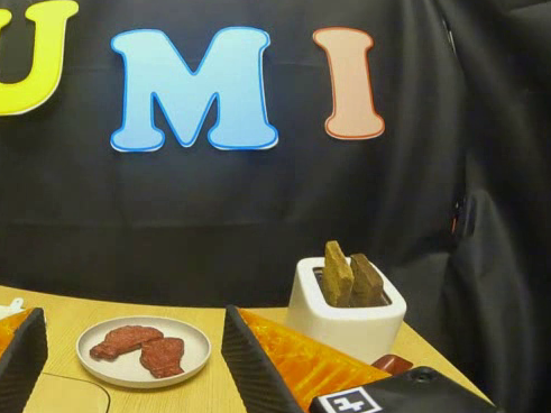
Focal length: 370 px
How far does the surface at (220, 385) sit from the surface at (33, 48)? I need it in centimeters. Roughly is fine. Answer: Approximately 83 centimetres.
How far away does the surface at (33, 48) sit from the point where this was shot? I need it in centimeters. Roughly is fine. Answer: Approximately 57 centimetres.
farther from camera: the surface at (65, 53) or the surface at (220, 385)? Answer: The surface at (65, 53).
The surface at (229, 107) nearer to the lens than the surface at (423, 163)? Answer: Yes.
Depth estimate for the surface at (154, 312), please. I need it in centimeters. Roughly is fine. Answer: Approximately 66 centimetres.
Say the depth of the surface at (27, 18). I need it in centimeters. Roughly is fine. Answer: Approximately 55 centimetres.
